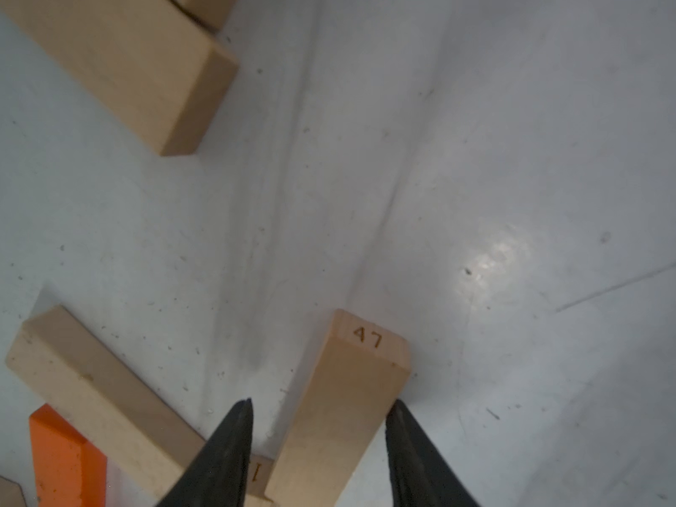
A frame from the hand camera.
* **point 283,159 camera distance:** 8.1 cm
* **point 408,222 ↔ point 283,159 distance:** 4.0 cm
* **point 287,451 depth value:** 9.9 cm
